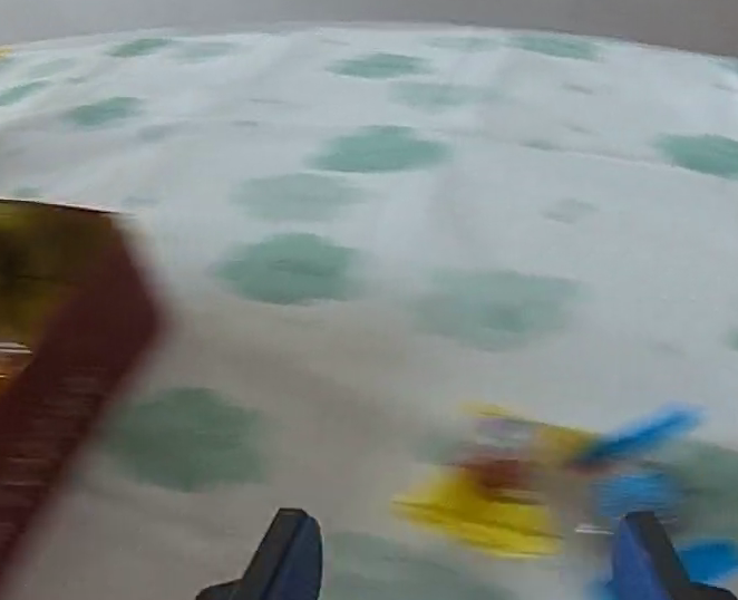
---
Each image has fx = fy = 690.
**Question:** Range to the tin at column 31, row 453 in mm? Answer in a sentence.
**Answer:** Looking through the camera, the tin at column 31, row 453 is about 207 mm away.

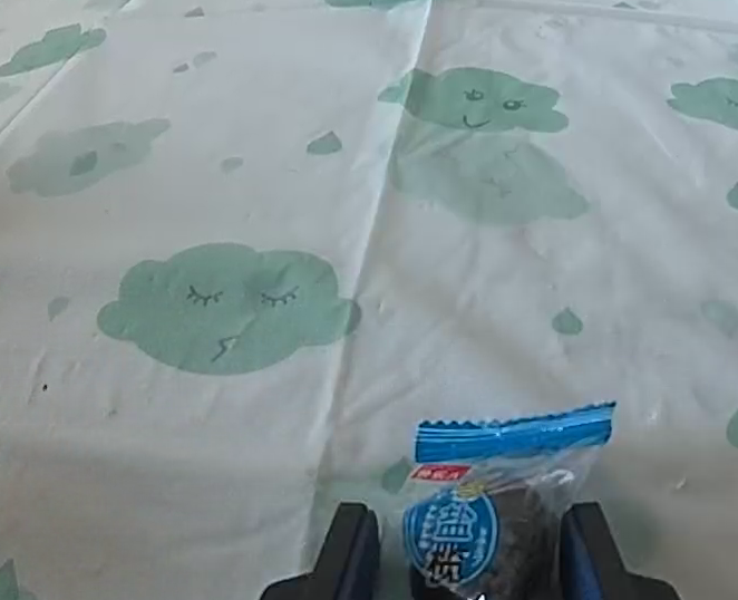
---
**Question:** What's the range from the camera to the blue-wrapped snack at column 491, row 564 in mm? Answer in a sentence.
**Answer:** Along the camera's viewing axis, the blue-wrapped snack at column 491, row 564 is 97 mm out.

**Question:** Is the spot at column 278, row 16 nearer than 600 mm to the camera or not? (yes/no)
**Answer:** yes

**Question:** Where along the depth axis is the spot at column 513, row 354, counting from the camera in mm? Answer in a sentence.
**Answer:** The range from the camera to the spot at column 513, row 354 is 154 mm.

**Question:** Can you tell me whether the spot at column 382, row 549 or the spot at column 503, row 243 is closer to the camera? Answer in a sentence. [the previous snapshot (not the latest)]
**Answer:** Between the spot at column 382, row 549 and the spot at column 503, row 243, the one closer to the camera is the spot at column 382, row 549.

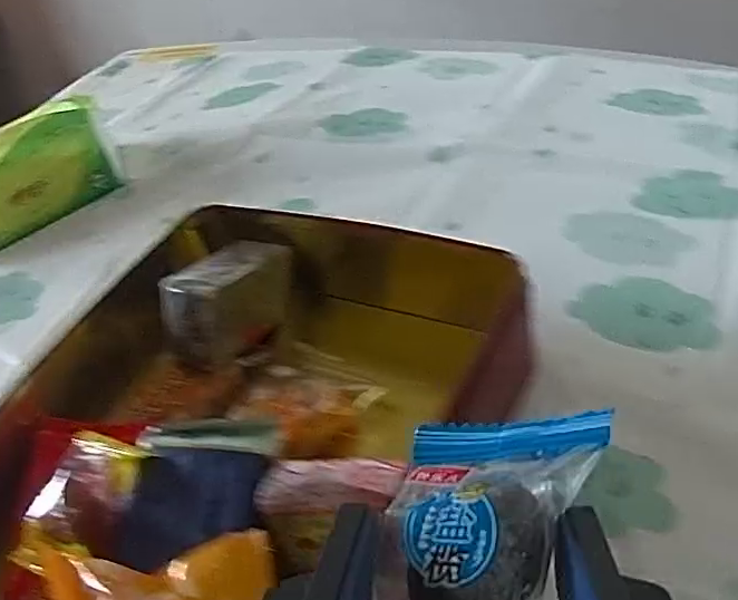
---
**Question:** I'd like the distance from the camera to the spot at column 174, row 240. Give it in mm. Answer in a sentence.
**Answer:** The spot at column 174, row 240 appears at a camera distance of 320 mm.

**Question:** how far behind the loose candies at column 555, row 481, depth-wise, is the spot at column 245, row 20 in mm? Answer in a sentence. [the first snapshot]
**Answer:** Behind the loose candies at column 555, row 481, at a greater camera distance, sits the spot at column 245, row 20, by 1081 mm.

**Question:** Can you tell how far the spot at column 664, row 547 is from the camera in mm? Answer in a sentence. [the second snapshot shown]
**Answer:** Looking through the camera, the spot at column 664, row 547 is about 117 mm away.

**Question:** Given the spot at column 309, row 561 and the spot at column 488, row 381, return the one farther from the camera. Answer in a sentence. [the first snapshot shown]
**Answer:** For the spot at column 309, row 561 versus the spot at column 488, row 381, the deeper object is the spot at column 488, row 381.

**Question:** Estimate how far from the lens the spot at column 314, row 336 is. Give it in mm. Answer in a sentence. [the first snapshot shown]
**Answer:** Measured from the camera, the spot at column 314, row 336 is 261 mm away.

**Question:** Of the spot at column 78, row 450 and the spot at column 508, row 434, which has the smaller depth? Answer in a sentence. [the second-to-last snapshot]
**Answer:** Measured from the camera, the closer of the spot at column 78, row 450 and the spot at column 508, row 434 is the spot at column 508, row 434.

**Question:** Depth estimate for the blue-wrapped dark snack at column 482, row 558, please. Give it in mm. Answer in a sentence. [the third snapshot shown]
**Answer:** Relative to the camera, the blue-wrapped dark snack at column 482, row 558 sits at a depth of 97 mm.

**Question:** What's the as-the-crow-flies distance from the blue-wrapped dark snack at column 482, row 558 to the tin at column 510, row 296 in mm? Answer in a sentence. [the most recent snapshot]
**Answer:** The distance of the blue-wrapped dark snack at column 482, row 558 from the tin at column 510, row 296 is about 143 mm.

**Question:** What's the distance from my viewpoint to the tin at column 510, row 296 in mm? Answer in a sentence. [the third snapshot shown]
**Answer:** The camera is separated from the tin at column 510, row 296 by 230 mm.

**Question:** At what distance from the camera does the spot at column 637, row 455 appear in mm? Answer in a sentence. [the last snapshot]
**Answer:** The spot at column 637, row 455 lies at roughly 228 mm from the camera.

